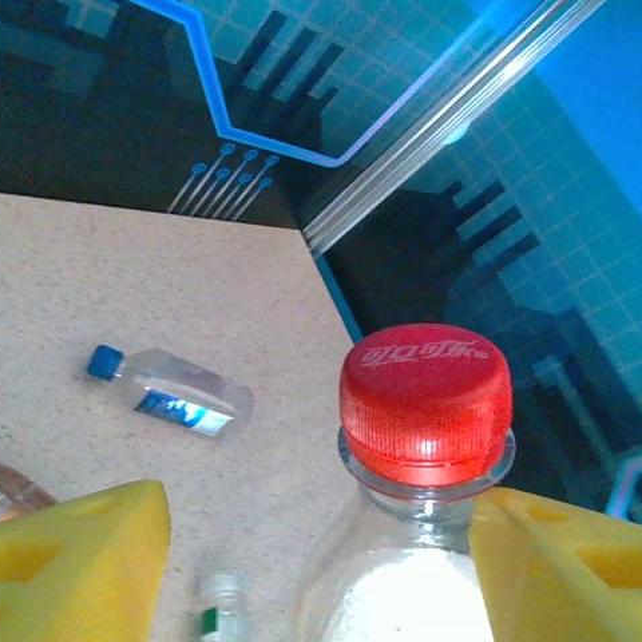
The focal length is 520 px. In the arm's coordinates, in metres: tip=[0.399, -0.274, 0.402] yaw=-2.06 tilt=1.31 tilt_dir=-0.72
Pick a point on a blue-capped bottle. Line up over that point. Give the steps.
Blue-capped bottle: at (171, 391)
Going straight down, the gripper lands at: (318, 511)
Gap right in the image: about 0.096 m (as if seen from straight overhead; perspective puts the point's pixel left of the landing spot)
Gap up in the image: about 0.245 m
Image right, in the arm's axes = (cos(yaw), sin(yaw)) = (cos(-2.06), sin(-2.06)) = (-0.470, -0.883)
Image up, in the arm's axes = (-sin(yaw), cos(yaw)) = (0.883, -0.470)
Move = gap right * image right + gap up * image up = 0.096 * (-0.470, -0.883) + 0.245 * (0.883, -0.470) = (0.171, -0.200) m
Goal = tip + move = (0.399, -0.274) + (0.171, -0.200) = (0.570, -0.474) m
Length of the move = sqrt(0.171^2 + (-0.200)^2) = 0.263 m
Lined up before the move (within 0.02 m)? 0.263 >= 0.02, so no
